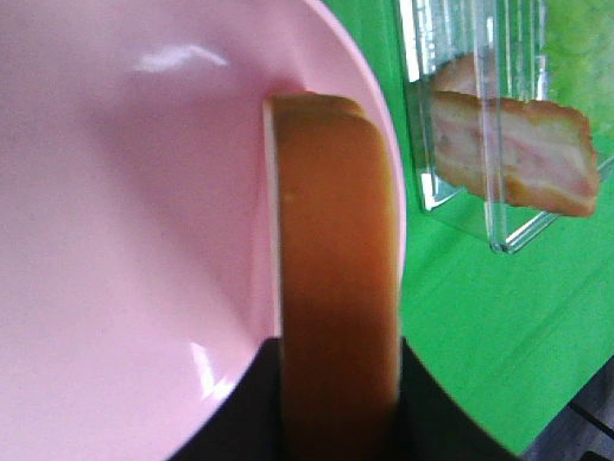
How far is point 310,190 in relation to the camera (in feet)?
0.288

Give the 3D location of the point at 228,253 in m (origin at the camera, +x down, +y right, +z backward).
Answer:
(0.008, -0.027, -0.205)

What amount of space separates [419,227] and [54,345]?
17.5 centimetres

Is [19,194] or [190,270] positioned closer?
[19,194]

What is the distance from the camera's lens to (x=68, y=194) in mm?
169

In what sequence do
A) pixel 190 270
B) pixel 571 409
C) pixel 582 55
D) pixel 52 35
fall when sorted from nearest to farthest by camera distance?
pixel 52 35
pixel 190 270
pixel 582 55
pixel 571 409

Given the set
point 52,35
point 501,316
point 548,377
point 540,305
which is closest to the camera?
point 52,35

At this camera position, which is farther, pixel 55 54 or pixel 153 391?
pixel 153 391

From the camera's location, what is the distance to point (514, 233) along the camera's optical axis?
261 mm

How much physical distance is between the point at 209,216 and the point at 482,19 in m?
0.123

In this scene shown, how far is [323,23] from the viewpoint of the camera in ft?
0.588

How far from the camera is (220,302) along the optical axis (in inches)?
8.27

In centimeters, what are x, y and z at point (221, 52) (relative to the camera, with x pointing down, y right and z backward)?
(-5.5, -2.6, -18.2)

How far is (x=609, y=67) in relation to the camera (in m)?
0.299

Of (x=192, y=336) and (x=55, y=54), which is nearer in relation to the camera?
(x=55, y=54)

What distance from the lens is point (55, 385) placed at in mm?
181

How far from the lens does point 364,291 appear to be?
8.7 centimetres

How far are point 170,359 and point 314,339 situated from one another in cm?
13.2

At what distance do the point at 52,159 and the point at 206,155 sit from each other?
0.150 ft

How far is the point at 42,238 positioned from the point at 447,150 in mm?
167

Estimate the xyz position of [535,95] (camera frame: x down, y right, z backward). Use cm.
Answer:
(-7.5, 12.6, -32.0)

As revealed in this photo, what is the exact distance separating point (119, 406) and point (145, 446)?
0.067 ft

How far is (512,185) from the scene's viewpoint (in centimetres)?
23.3
